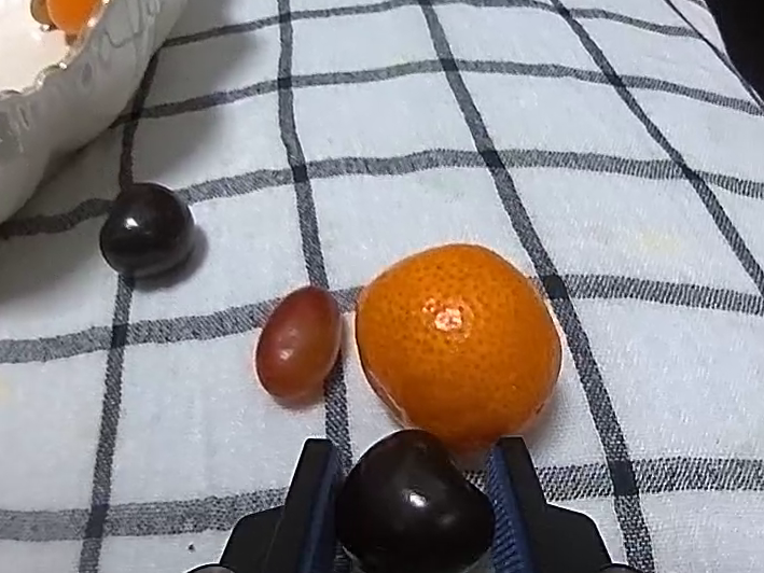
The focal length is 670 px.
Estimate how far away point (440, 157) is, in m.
0.204
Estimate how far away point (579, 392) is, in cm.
15.1
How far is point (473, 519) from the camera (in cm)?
10.8
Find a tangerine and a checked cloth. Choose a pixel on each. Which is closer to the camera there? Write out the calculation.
Tangerine: at (459, 351), depth ≈ 12.3 cm
Checked cloth: at (388, 69), depth ≈ 23.9 cm
Depths: 12.3 < 23.9
Closer: tangerine
